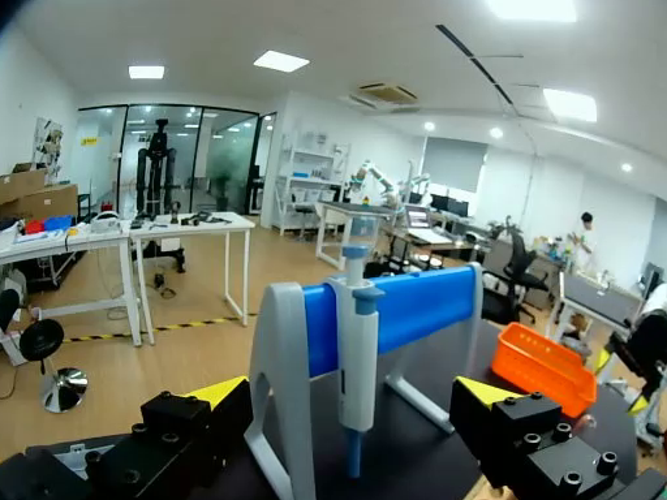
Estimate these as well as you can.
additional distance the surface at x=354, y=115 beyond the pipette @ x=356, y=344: 15.5 feet.
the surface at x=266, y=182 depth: 15.8 feet.
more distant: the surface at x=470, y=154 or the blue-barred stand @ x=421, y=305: The surface at x=470, y=154.
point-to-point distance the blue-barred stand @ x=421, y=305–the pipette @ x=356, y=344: 0.4 feet.
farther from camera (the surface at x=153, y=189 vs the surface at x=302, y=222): The surface at x=302, y=222.
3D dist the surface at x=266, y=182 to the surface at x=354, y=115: 7.0 feet.
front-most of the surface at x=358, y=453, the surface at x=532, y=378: The surface at x=358, y=453.
